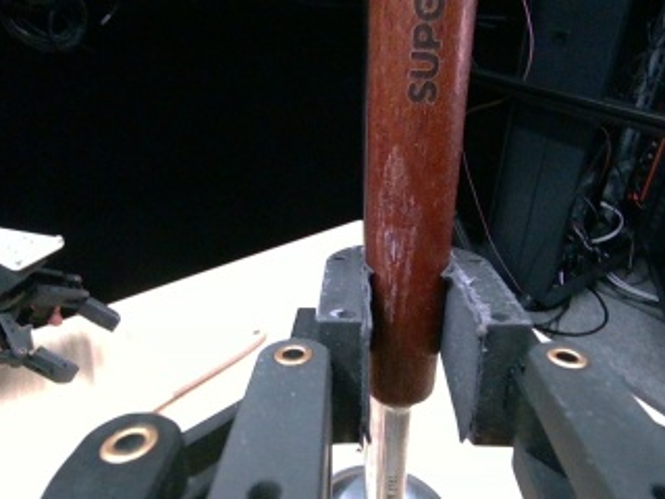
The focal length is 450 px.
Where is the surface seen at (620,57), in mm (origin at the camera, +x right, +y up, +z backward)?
(761, 509, -1142)

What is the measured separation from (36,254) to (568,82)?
49.49 inches

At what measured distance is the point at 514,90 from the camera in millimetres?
1226

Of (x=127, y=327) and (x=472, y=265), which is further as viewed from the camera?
(x=127, y=327)

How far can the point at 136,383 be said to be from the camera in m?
0.48

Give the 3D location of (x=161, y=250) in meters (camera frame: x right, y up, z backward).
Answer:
(-0.458, -0.003, -1.243)

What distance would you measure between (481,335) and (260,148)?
1.25 meters

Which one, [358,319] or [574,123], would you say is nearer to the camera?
[358,319]

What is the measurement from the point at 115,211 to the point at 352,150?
2.277 feet

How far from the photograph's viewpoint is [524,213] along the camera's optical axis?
1429mm

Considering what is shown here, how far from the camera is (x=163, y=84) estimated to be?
1063 mm

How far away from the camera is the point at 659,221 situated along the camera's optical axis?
154.3 centimetres

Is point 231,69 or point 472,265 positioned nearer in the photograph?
point 472,265

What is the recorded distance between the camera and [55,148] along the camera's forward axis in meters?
1.01

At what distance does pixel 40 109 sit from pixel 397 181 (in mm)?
1112

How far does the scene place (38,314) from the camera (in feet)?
1.61

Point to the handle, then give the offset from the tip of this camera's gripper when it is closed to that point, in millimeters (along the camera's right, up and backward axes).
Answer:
(408, 196), offset (-2, 16, 30)

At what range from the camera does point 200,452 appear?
0.06 m
